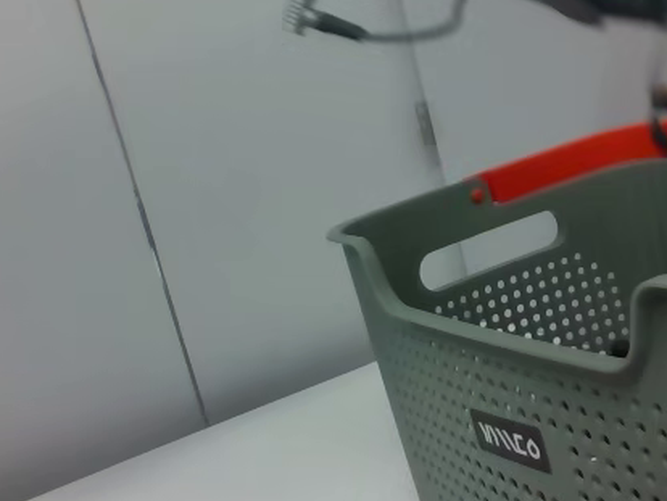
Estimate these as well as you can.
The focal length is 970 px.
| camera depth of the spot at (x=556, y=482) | 0.445 metres |
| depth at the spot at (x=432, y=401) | 0.536 metres |
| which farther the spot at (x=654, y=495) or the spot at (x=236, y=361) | The spot at (x=236, y=361) |
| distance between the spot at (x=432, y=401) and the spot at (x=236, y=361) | 0.489 metres |
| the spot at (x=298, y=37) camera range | 0.963 metres |
